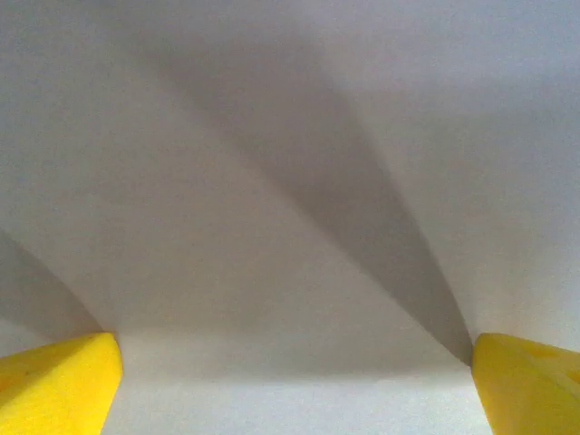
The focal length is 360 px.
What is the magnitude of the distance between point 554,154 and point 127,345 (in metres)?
0.117

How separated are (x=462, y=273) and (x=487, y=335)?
1.6 centimetres

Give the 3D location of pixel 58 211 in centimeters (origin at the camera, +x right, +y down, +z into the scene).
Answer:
(-5.7, -0.2, 8.7)

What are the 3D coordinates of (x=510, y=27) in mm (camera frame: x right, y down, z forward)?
(49, -42, 78)

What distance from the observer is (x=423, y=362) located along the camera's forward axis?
0.096 meters

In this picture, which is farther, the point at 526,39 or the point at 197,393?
the point at 197,393

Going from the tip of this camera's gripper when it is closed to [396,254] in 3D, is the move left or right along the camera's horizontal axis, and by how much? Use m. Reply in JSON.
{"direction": "right", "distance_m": 0.026}

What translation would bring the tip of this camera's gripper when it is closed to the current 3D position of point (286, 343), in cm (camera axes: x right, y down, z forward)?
(-0.2, -0.1, 0.1)

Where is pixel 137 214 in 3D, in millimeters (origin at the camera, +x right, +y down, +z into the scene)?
(-37, -1, 87)

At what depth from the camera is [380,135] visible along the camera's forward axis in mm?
83

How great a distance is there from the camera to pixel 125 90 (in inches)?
3.19

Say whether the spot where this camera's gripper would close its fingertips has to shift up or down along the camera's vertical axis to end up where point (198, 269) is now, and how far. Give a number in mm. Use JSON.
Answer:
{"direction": "up", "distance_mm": 22}

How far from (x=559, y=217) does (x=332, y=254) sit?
2.23 inches

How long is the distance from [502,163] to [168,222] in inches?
3.21

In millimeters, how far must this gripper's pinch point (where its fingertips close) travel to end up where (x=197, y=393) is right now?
31

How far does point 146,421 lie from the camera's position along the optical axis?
101 mm

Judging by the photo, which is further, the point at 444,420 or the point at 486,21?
the point at 444,420

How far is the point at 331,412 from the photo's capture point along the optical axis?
10.0 centimetres

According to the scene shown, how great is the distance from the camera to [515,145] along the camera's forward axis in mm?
83

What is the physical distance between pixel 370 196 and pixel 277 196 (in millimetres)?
22

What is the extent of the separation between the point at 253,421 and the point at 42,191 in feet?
0.271

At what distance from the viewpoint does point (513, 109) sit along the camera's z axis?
0.268 feet

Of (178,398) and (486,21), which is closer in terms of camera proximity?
(486,21)

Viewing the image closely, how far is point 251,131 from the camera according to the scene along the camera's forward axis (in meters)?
0.083

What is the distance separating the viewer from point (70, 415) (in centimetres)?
7.4
